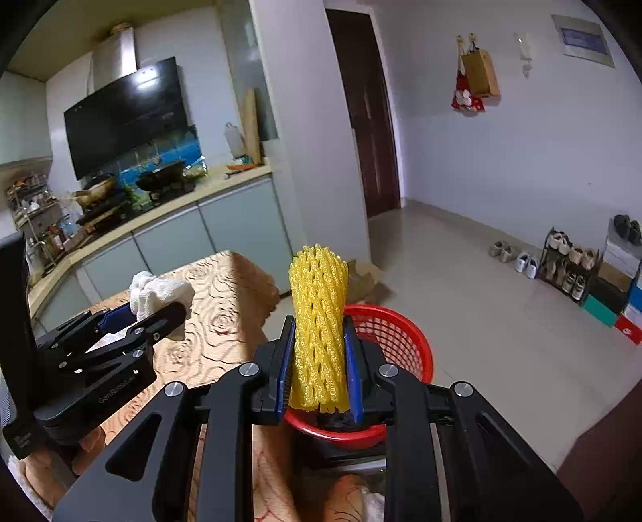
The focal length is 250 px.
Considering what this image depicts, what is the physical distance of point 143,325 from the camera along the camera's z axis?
0.127 metres

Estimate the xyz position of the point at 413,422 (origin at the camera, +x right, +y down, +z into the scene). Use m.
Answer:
(0.025, 0.042, 0.053)

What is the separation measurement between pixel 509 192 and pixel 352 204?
121.6 centimetres

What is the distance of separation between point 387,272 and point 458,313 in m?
0.538

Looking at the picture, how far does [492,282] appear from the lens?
1197 mm

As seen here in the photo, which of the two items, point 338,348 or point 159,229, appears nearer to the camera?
point 338,348

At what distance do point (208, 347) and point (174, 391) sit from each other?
0.308 m

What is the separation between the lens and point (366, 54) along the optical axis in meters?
1.544

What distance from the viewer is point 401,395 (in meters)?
0.064

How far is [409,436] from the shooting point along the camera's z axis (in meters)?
0.048

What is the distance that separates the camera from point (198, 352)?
1.062ft

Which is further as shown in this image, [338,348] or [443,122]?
[443,122]

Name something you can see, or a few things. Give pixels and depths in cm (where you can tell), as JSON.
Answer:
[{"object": "red basket", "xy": [396, 336], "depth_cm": 33.5}, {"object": "white net", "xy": [159, 296]}, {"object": "yellow foam net sleeve", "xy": [319, 316]}]

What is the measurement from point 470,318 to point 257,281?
40.43 inches

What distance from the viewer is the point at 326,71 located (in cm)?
76.6

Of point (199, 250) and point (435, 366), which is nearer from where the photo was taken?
point (435, 366)

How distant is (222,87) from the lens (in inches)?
48.32

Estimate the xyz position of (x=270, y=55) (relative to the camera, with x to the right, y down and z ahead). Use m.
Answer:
(-0.179, -0.767, 0.655)
